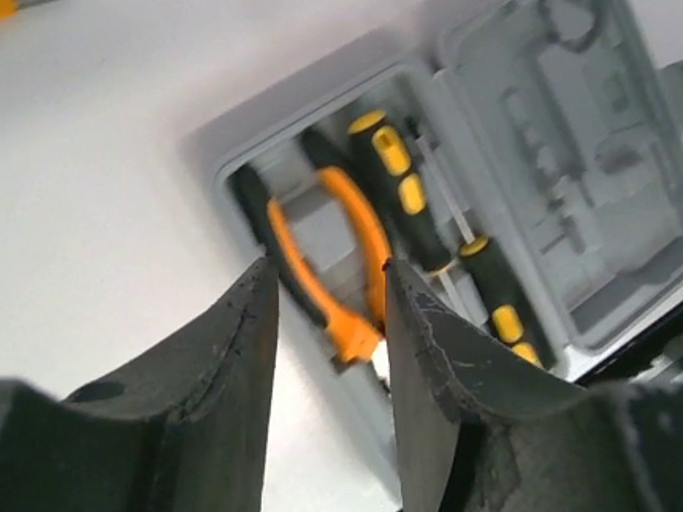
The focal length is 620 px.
[request] For alignment with the pliers, is a left correction of the hand required?
[reply] no
[request] how far do I still have to push forward to be even with the pliers
[reply] The axial distance from the jaws to the pliers is 2.1 inches.
